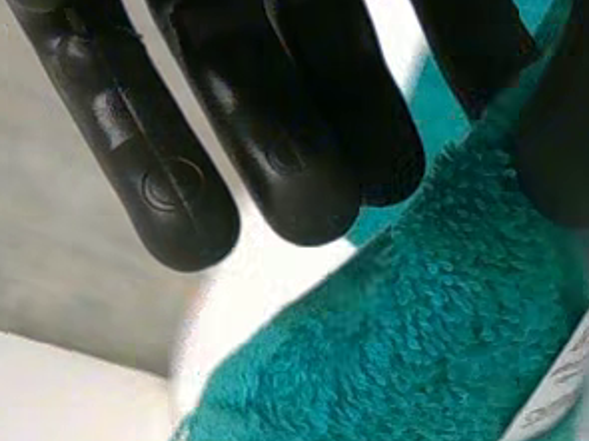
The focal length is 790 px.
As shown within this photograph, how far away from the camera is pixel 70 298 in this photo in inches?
28.20

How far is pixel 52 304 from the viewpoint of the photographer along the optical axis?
0.714 metres

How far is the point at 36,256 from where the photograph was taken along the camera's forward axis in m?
0.700

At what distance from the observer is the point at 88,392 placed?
65.1 cm

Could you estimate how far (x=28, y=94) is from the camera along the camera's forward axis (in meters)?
0.662

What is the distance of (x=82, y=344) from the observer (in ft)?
2.394

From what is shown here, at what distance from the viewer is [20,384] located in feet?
2.044

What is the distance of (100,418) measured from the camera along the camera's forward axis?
0.619 meters

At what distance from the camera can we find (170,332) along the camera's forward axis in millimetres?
746

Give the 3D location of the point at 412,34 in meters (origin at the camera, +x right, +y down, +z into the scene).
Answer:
(0.074, -0.116, 0.488)
